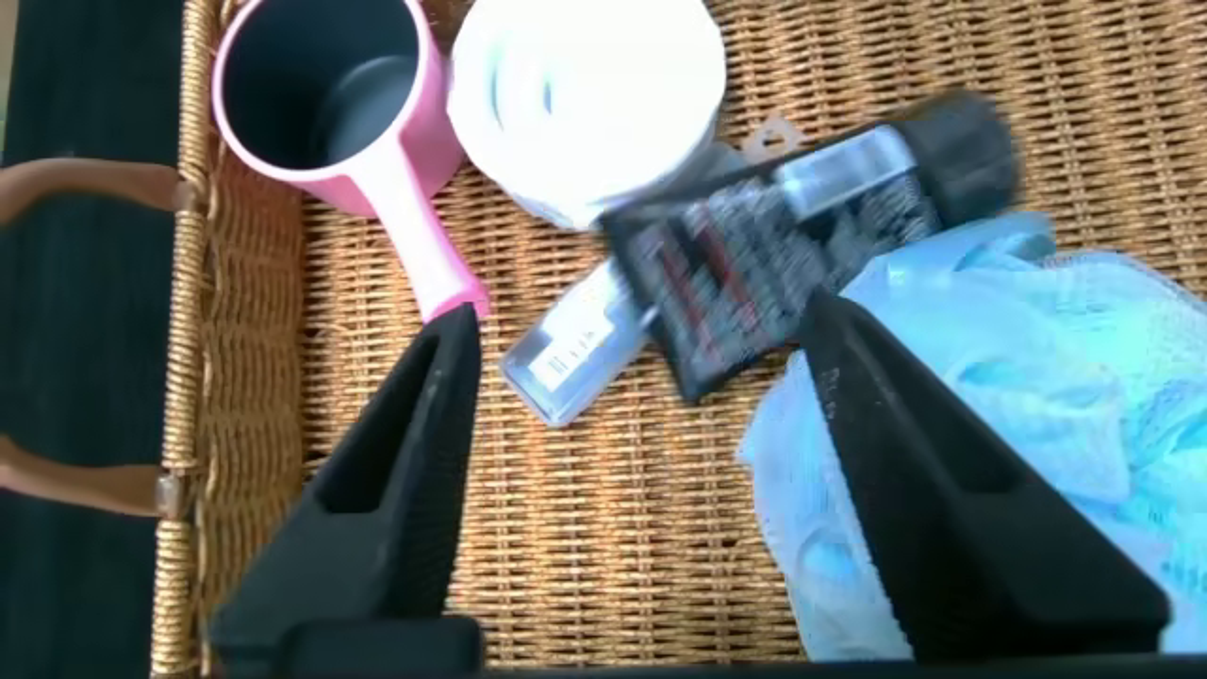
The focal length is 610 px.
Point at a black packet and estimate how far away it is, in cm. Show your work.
Location: (764, 234)
Edges: (649, 309), (1009, 135)
Apparent size = √((1009 − 649)² + (309 − 135)²) = 400 px
Physical size ≈ 12.9 cm
Distance = focal length × physical size / apparent size = 610 × 12.9 / 400 = 19.7 cm
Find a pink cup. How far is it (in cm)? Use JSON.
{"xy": [329, 66], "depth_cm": 26.3}
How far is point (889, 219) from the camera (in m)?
0.202
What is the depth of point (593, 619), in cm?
23.4
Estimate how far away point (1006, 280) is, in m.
0.143
